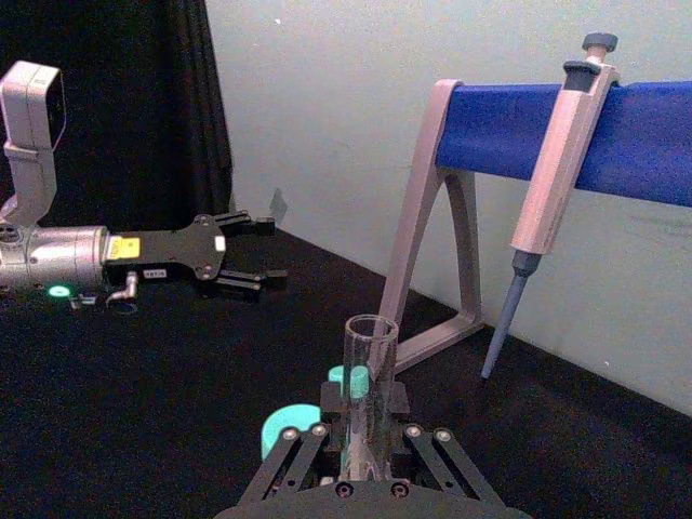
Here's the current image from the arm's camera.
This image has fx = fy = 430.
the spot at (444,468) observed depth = 121 mm
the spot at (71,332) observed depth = 499 mm
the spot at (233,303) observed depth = 567 mm
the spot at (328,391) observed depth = 150 mm
